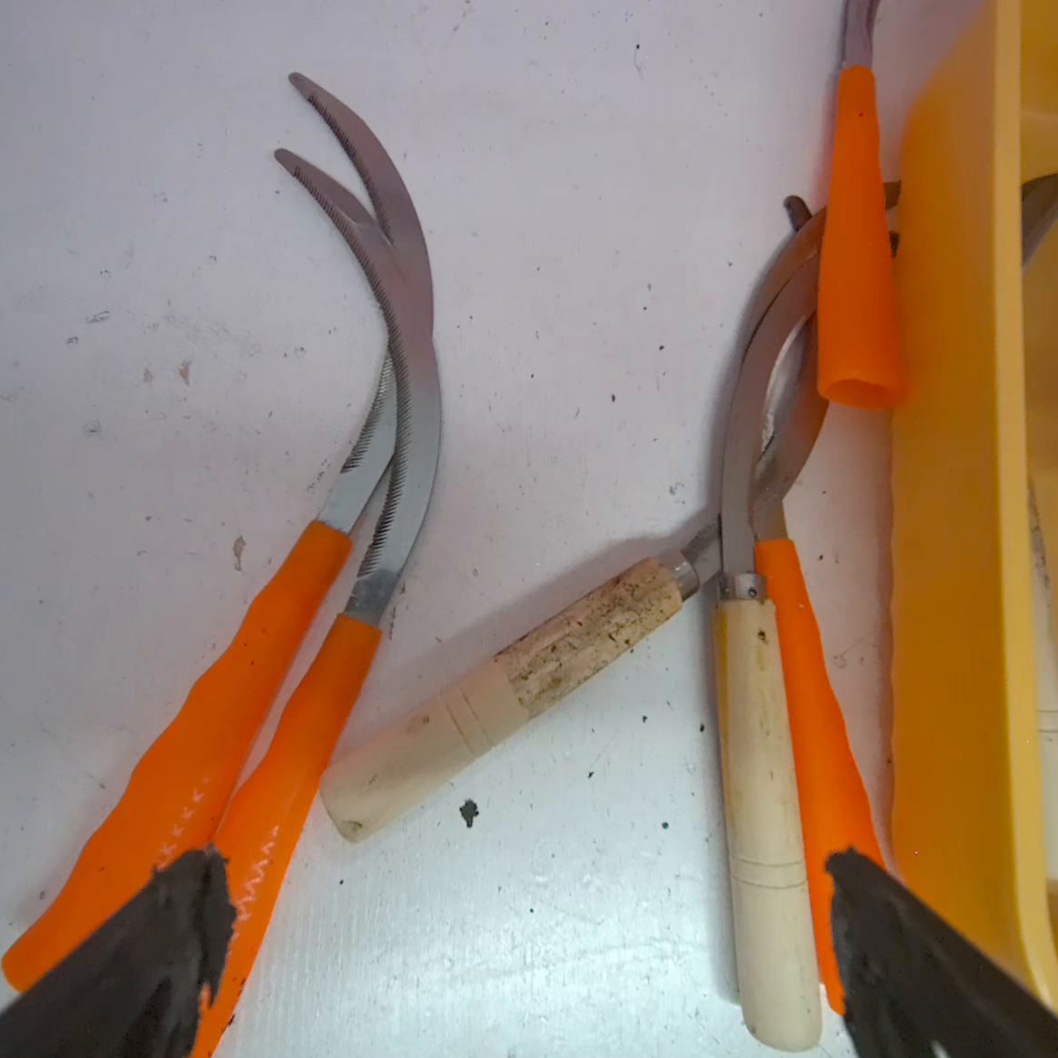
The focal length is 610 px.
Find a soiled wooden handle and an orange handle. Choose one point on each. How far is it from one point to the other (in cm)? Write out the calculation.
Soiled wooden handle: pixel (410, 760), depth ≈ 18.3 cm
Orange handle: pixel (165, 813), depth ≈ 17.9 cm
Gap across the image ≈ 7.2 cm
Depth gap = 18.3 - 17.9 = 0.4 cm
Straight-line distance = sqrt(gap across the image^2 + depth gap^2) = sqrt(7.2^2 + 0.4^2) = 7.2 cm
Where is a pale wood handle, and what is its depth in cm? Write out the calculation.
Location: (763, 820)
Edge pixels: (726, 829), (801, 821)
Apparent size = sqrt((801 - 726)^2 + (829 - 821)^2) = 75 px
True size ≈ 2.3 cm
Distance = focal length * true size / apparent size = 610 * 2.3 / 75 = 18.7 cm
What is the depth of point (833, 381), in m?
0.218
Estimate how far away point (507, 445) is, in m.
0.225
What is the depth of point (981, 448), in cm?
17.9
